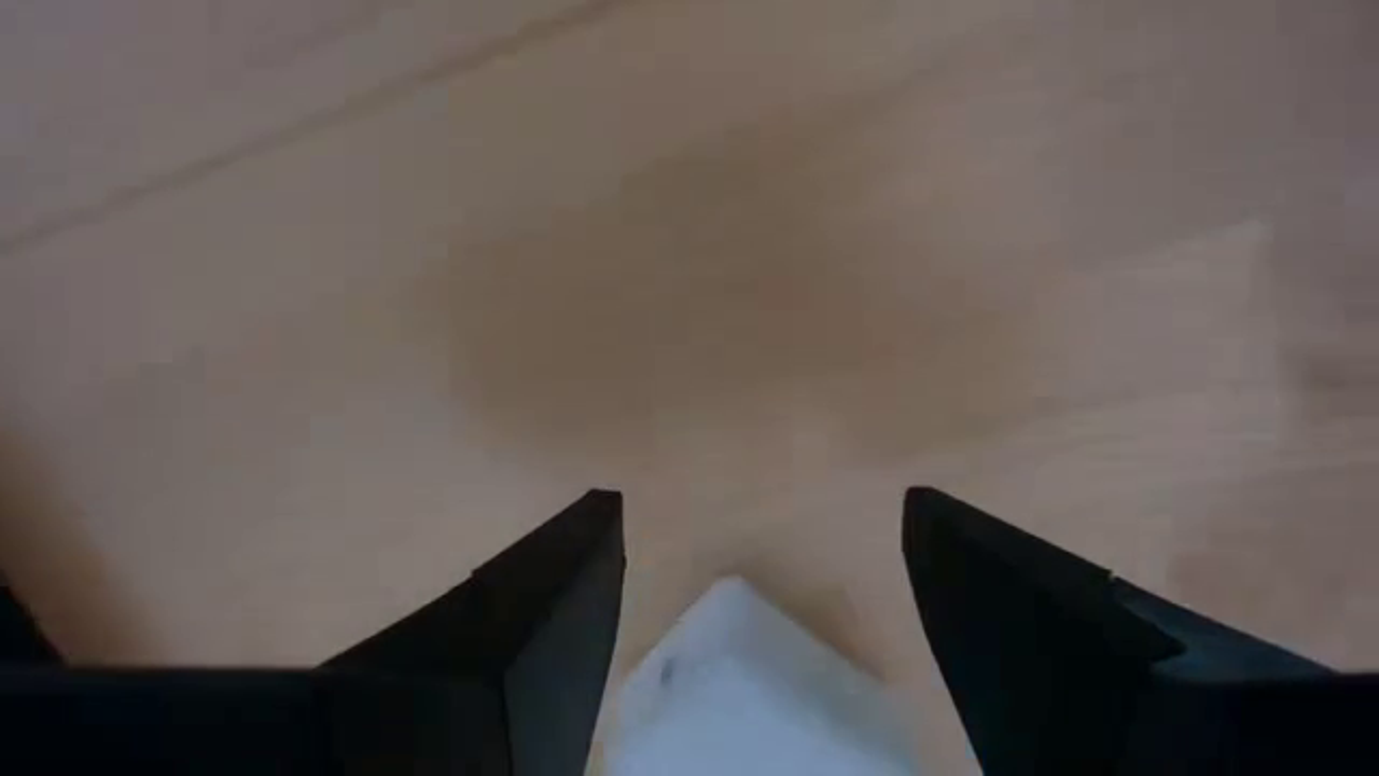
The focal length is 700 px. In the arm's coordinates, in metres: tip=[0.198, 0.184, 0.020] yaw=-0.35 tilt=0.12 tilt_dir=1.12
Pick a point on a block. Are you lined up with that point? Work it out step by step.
Block: pixel (742, 680)
Going straight down, the gripper lands at: (745, 462)
Gap right in the image ≈ -0.002 m
Gap up in the image ≈ -0.034 m
Image right, in the arm's axes = (cos(yaw), sin(yaw)) = (cos(-0.35), sin(-0.35)) = (0.939, -0.343)
Image up, in the arm's axes = (-sin(yaw), cos(yaw)) = (0.343, 0.939)
Move = gap right * image right + gap up * image up = -0.002 * (0.939, -0.343) + (-0.034) * (0.343, 0.939) = (-0.014, -0.031) m
Goal = tip + move = (0.198, 0.184) + (-0.014, -0.031) = (0.184, 0.153) m
Distance to move = sqrt((-0.014)^2 + (-0.031)^2) = 0.034 m
Lined up (within 0.02 m)? 0.034 >= 0.02, so no
